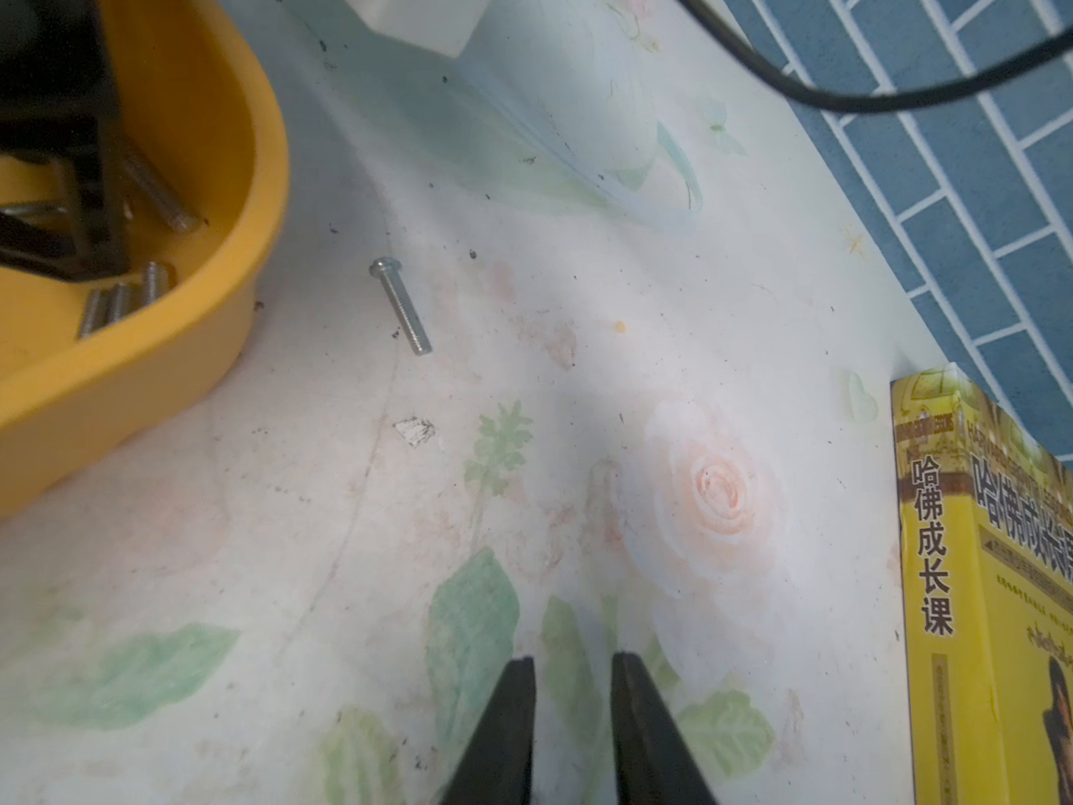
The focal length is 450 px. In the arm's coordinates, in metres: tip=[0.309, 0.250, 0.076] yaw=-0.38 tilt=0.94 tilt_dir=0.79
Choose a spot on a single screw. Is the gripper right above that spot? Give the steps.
Single screw: pixel (402, 308)
Going straight down, the gripper lands at: (471, 648)
Error right in the picture ~ -0.037 m
Error up in the picture ~ 0.107 m
Picture right, in the arm's axes = (cos(yaw), sin(yaw)) = (cos(-0.38), sin(-0.38)) = (0.929, -0.371)
Picture up, in the arm's axes = (-sin(yaw), cos(yaw)) = (0.371, 0.929)
Move = error right * picture right + error up * picture up = -0.037 * (0.929, -0.371) + 0.107 * (0.371, 0.929) = (0.005, 0.113) m
Target = tip + move = (0.309, 0.250) + (0.005, 0.113) = (0.314, 0.363) m
Distance to move = sqrt(0.005**2 + 0.113**2) = 0.113 m
Lined up (within 0.02 m)? 0.113 >= 0.02, so no
